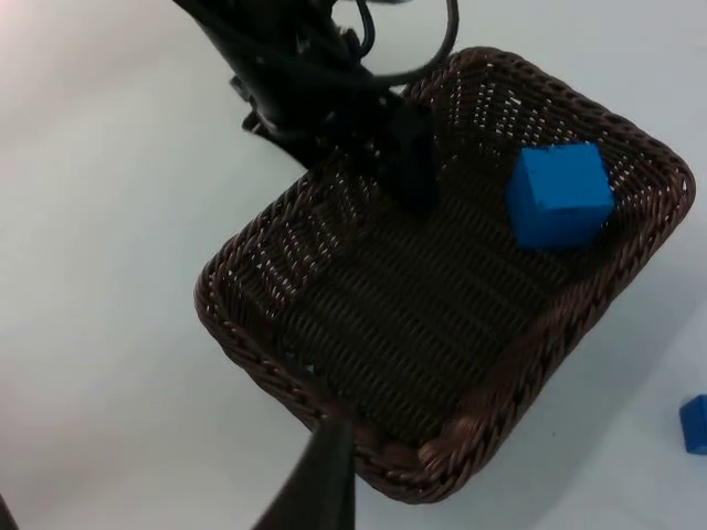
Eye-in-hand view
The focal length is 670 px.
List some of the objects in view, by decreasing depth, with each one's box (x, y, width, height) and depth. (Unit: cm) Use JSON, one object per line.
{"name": "brown wicker basket", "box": [196, 49, 499, 455], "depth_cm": 44.0}
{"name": "blue cube", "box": [507, 144, 107, 106], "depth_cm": 42.5}
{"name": "blue cube", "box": [679, 395, 28, 60], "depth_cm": 41.2}

